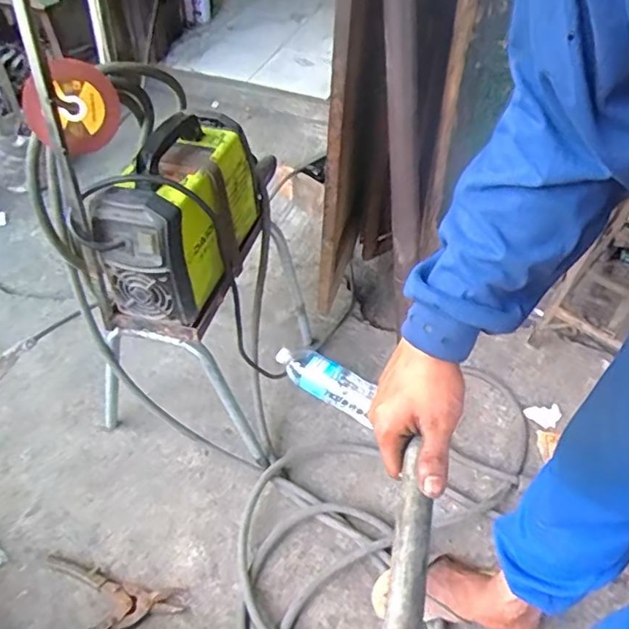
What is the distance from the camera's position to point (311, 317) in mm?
1221

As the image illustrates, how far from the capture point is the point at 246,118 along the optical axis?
5.944ft

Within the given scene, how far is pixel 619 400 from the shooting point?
1.779ft

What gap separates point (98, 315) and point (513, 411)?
789 millimetres

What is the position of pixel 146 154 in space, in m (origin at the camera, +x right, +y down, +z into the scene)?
(-0.211, -0.201, 0.717)

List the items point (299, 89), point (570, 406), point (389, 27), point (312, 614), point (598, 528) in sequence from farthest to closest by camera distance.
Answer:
point (299, 89) → point (570, 406) → point (312, 614) → point (389, 27) → point (598, 528)

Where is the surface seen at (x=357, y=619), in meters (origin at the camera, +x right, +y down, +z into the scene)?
(0.065, 0.462, 0.878)

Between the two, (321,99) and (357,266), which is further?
(321,99)

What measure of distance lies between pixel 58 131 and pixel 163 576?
662mm

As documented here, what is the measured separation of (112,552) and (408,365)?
0.692 m

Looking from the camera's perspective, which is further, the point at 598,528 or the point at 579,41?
the point at 598,528

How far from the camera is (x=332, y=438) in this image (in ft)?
3.549

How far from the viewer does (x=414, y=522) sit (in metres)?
0.409

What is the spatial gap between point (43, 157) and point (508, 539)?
756 millimetres

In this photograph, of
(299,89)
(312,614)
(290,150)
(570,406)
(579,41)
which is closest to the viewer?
(579,41)

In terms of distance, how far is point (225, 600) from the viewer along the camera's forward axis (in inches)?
34.51

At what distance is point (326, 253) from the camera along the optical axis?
42.99 inches

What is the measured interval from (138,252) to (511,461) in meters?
0.759

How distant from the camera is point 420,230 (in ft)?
3.280

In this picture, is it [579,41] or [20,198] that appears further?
[20,198]

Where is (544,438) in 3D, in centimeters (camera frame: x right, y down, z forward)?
(43.7, 23.5, 110.3)

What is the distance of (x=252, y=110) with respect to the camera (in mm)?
1853

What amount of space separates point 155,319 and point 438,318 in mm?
483
